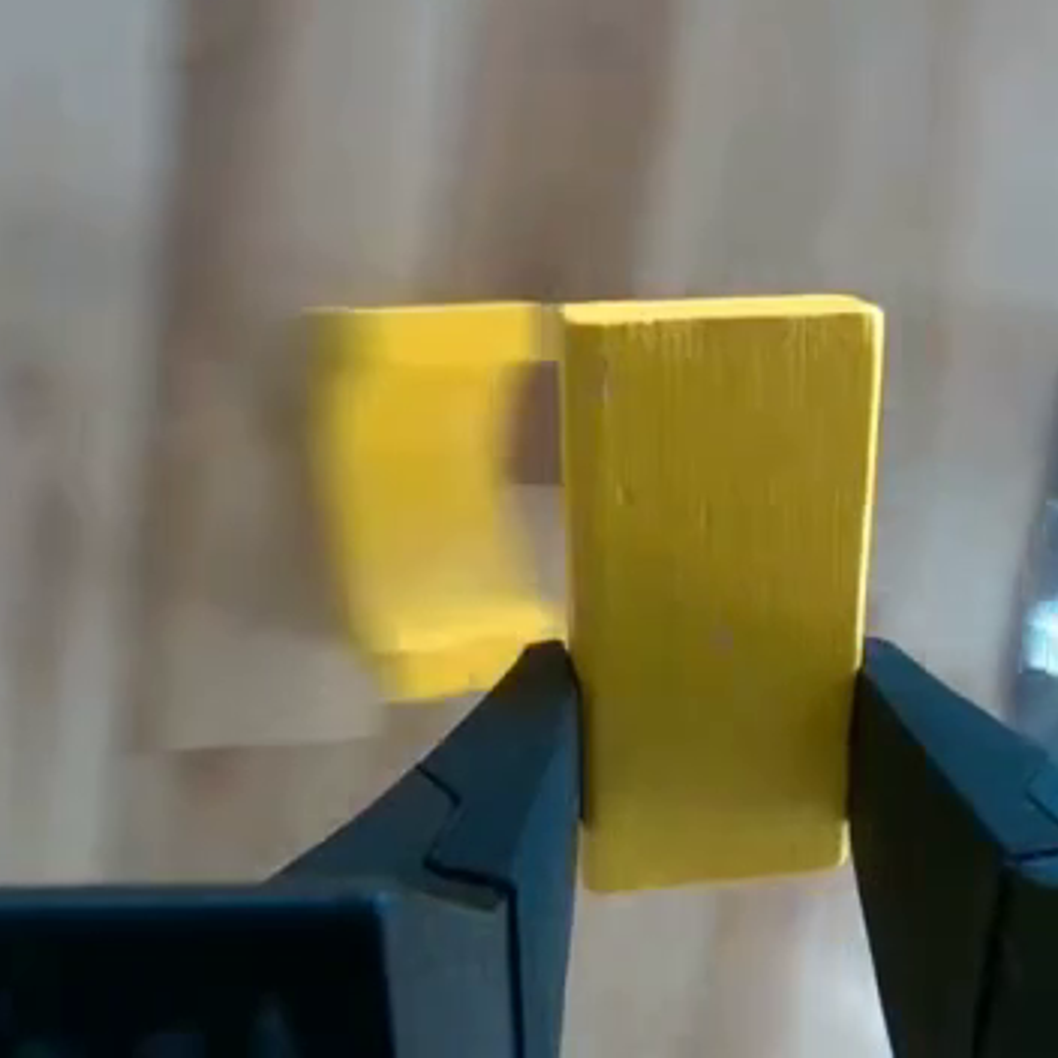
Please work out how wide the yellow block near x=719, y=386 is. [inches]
approx. 1 in

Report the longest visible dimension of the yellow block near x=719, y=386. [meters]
approx. 0.06 m

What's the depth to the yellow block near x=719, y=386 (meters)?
approx. 0.09 m

